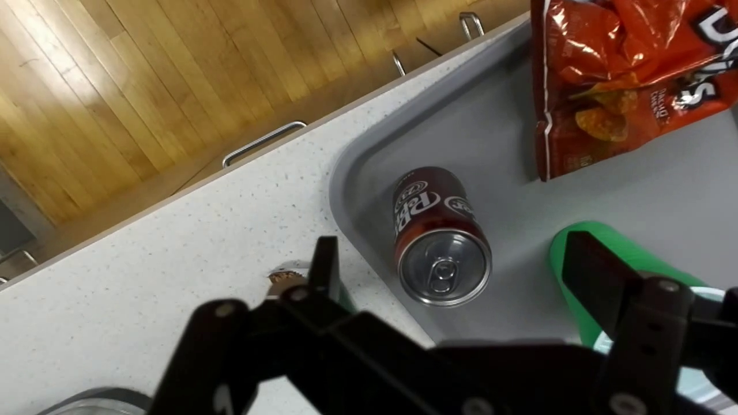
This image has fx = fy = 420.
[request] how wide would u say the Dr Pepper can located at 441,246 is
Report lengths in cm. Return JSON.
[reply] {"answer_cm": 5.1}
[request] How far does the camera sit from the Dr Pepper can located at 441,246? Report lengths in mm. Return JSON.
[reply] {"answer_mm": 238}
